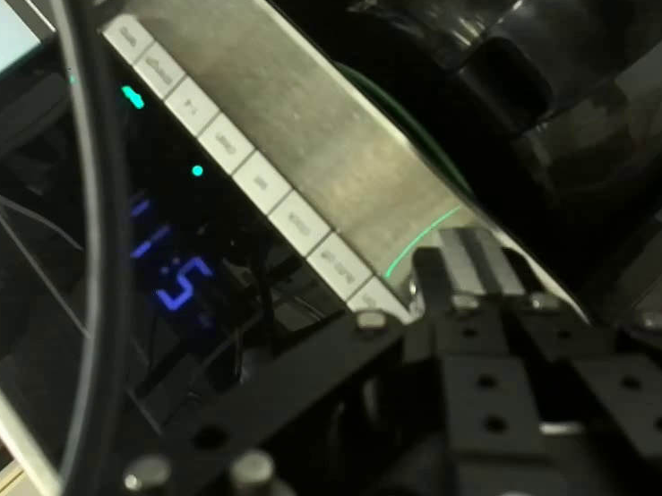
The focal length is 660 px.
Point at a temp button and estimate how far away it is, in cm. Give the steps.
Location: (334, 261)
Edges: (319, 245), (360, 288)
Apparent size = √((360 - 319)² + (288 - 245)²) = 59 px
True size ≈ 1.6 cm
Depth = focal length · true size / apparent size = 660 · 1.6 / 59 = 17.9 cm
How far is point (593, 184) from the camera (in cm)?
22.8
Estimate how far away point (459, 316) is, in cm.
12.6
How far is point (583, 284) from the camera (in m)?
0.229
